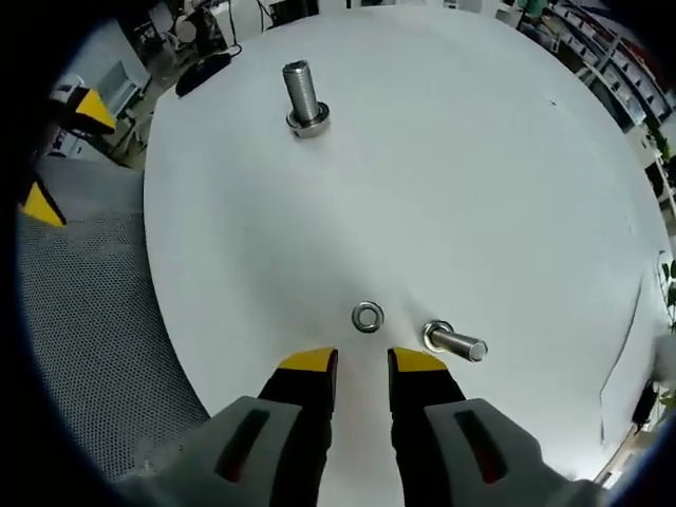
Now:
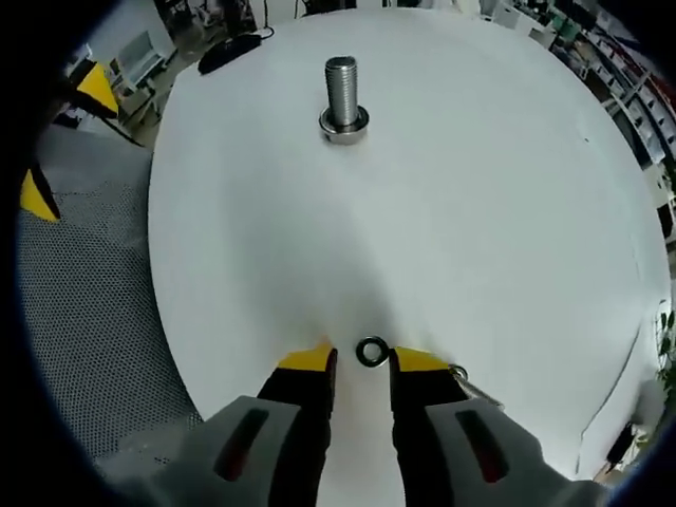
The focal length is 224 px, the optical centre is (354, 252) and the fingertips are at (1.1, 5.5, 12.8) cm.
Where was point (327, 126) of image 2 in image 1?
[294, 123]
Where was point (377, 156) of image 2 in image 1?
[343, 145]
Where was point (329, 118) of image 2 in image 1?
[294, 116]
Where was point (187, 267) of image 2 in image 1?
[186, 269]
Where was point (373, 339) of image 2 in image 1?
[369, 306]
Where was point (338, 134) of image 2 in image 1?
[304, 129]
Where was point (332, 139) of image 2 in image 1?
[300, 134]
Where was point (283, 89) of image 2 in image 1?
[254, 98]
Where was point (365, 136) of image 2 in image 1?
[329, 127]
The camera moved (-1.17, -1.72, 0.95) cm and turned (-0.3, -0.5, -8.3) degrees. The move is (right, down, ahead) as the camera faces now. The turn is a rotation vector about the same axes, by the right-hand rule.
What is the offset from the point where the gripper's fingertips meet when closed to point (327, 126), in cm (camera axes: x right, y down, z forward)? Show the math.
In image 1: (294, 123)
Lens distortion: too large to triangulate
Depth ≈ 14.1 cm
Right of the camera ≈ -1.9 cm
Down from the camera ≈ -9.0 cm
Offset = (right, down, depth) - fingertips = (-1.9, -9.0, 14.1) - (1.1, 5.5, 12.8) = (-3.0, -14.5, 1.3) cm
Between the fingers? no
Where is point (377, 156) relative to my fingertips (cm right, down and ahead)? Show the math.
In image 1: (343, 145)
Lens distortion: too large to triangulate
Depth ≈ 15.2 cm
Right of the camera ≈ 1.7 cm
Down from the camera ≈ -7.0 cm
Offset = (right, down, depth) - fingertips = (1.7, -7.0, 15.2) - (1.1, 5.5, 12.8) = (0.6, -12.5, 2.4) cm
Between the fingers? no
